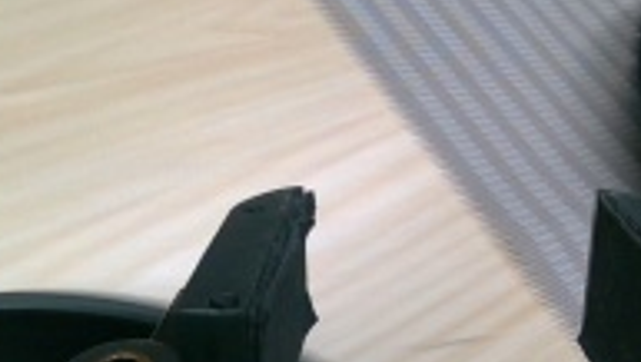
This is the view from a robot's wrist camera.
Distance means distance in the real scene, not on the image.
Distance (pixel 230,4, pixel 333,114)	60 mm
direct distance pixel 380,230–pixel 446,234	21 mm
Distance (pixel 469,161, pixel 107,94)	119 mm
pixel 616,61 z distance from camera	277 mm
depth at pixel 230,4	267 mm
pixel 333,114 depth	243 mm
